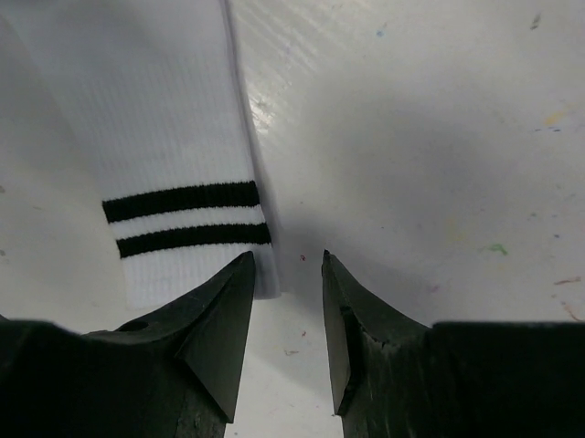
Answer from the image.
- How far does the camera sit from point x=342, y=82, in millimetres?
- It's roughly 127 millimetres from the lens.
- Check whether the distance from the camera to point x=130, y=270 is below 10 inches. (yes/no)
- Yes
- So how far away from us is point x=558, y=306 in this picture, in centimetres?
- The camera is 14.7 centimetres from point x=558, y=306.
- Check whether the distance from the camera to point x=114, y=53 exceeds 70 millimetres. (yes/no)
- Yes
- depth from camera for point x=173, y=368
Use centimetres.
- About 6.1 centimetres.
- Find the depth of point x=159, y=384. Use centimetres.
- Around 5.7 centimetres.
